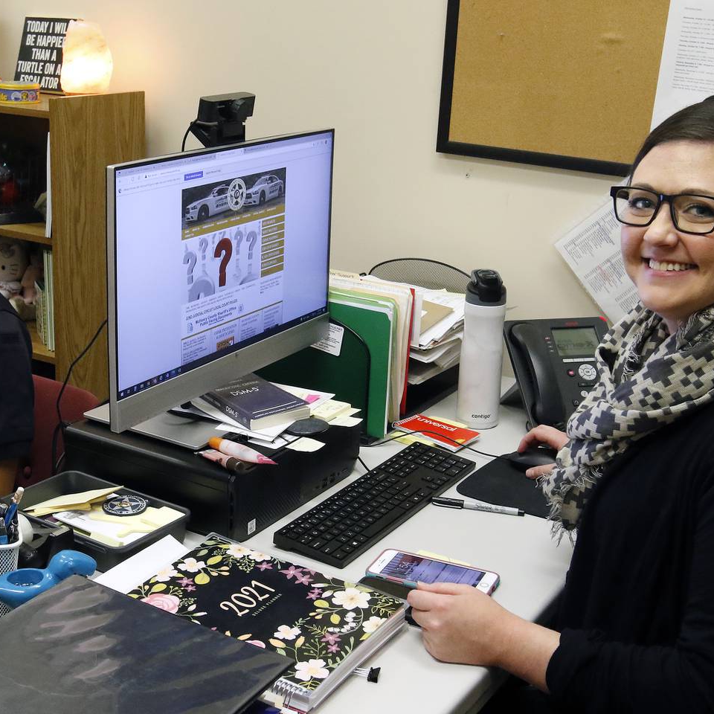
Q1. I need to know which of the patterned scarf and the desktop computer monitor is farther from the camera. Format: JSON
A1. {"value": "desktop computer monitor"}

Q2. Estimate depth: the spot at column 317, row 434. [feet] Format: JSON
A2. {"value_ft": 7.0}

Q3. What's the range from the camera to the plastic tray in feet? Format: JSON
A3. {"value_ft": 6.3}

Q4. Can you estimate how far the plastic tray near column 85, row 541 is from the desktop computer monitor near column 214, row 267 in feet? Format: JSON
A4. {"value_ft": 1.4}

Q5. camera to the desktop computer tower distance pls
[feet] Format: JSON
A5. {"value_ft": 6.6}

Q6. How far do you reckon the desktop computer tower near column 212, row 480 is from the black keyboard near column 371, row 504 in feet? Format: JSON
A6. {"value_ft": 0.8}

Q7. In the actual world, the patterned scarf near column 668, row 377 is how far from the spot at column 262, row 491 in feet? Format: JSON
A7. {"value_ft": 1.8}

Q8. How far is the spot at column 347, row 524 from me, looking through this camera in feet? Format: JSON
A8. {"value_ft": 6.7}

